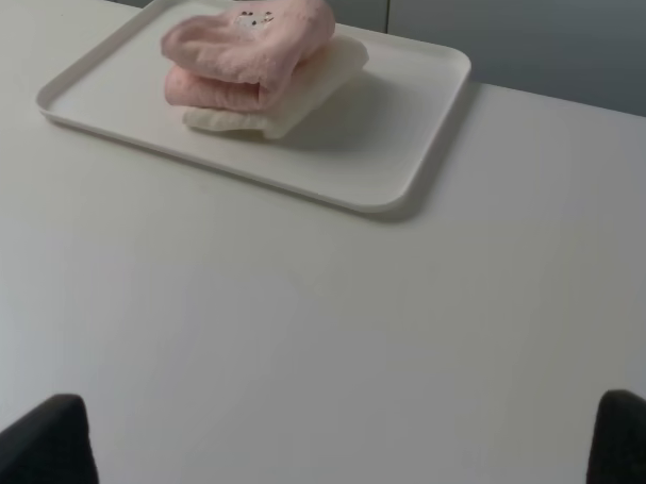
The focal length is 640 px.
Please compute the straight-line distance between the point at [341, 195] and the tray located at [403, 150]. Report lengths in cm. Return JSON.
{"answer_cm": 6.6}
I'd like the distance from the camera to the point at [565, 197]. Report lengths in cm. Return JSON.
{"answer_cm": 43.8}
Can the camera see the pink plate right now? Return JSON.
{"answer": false}
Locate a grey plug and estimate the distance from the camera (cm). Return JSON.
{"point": null, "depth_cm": null}
